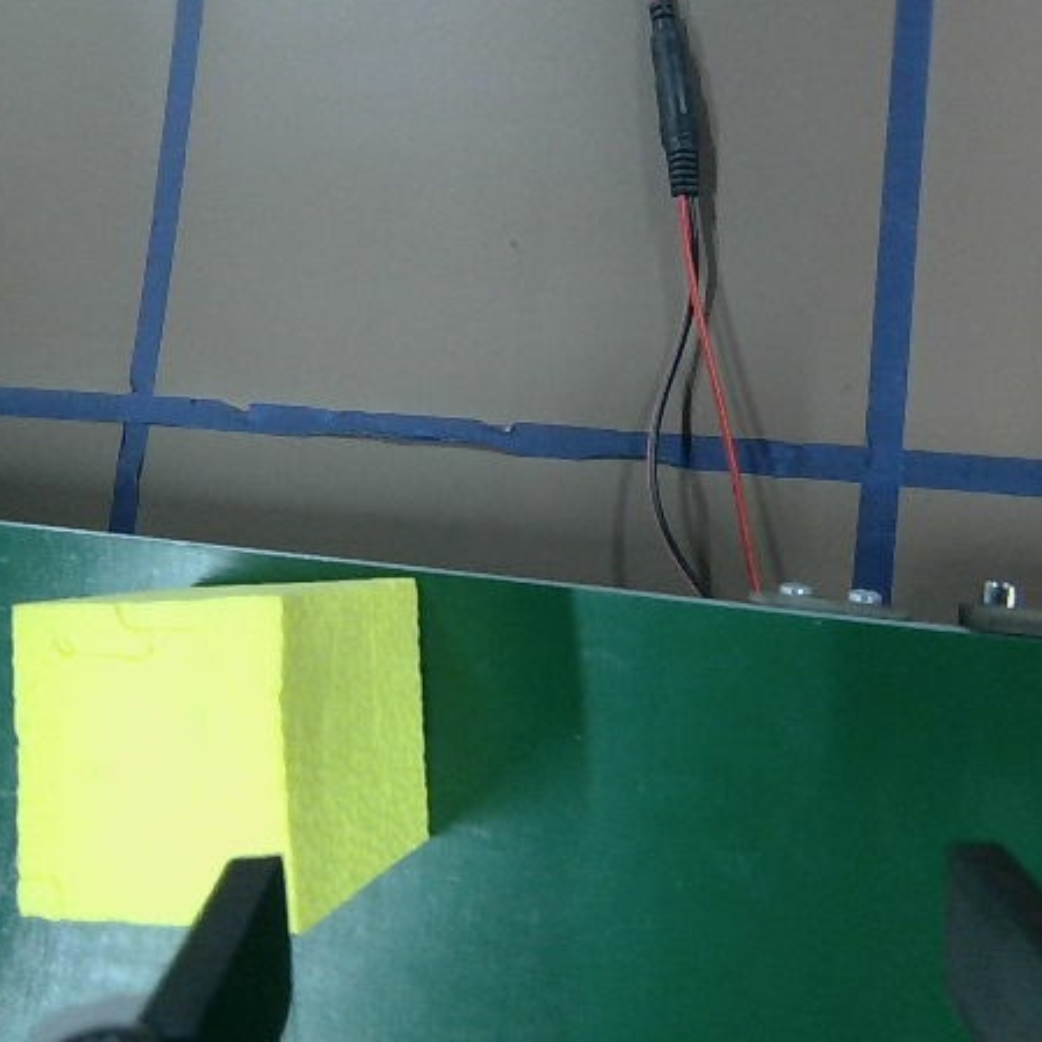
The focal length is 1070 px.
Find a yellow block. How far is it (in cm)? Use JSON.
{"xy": [203, 727], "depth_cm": 19.7}
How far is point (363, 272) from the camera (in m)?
0.34
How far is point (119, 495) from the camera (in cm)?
36.2
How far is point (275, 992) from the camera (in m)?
0.14
